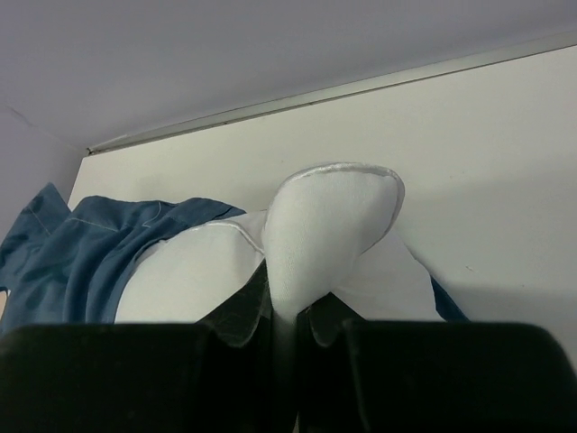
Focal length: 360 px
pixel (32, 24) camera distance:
53.0cm
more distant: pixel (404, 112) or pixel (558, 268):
pixel (404, 112)
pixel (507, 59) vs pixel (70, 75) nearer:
pixel (507, 59)
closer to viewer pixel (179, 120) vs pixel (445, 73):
pixel (445, 73)
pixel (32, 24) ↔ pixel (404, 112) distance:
56.2cm
